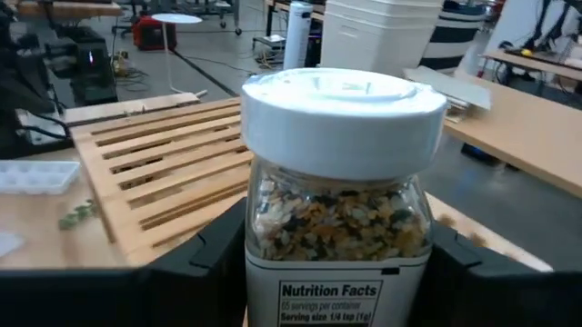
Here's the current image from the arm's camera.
From the viewpoint of this shot, is the point at (x=108, y=180) under 600mm away?
Answer:
yes
camera to the point at (x=66, y=131) distance pls
(in millimetres)
Answer:
about 576mm
Give me the difference in range between the point at (x=122, y=35) and the point at (x=106, y=164), the first being farther. (in millimetres)
Answer:
about 3357mm
At what distance from the camera does the point at (x=260, y=144) appear in millimetres?
Answer:
about 65mm
Which would the camera see as farther away: the point at (x=386, y=24) or the point at (x=148, y=118)?
Answer:
the point at (x=386, y=24)
